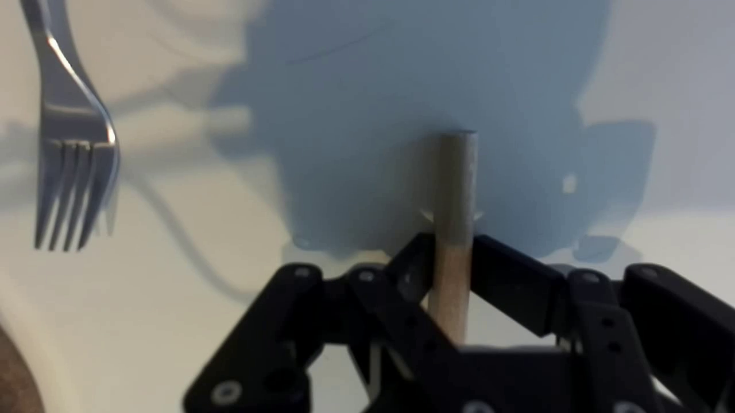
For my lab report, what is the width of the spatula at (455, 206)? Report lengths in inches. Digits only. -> 0.5
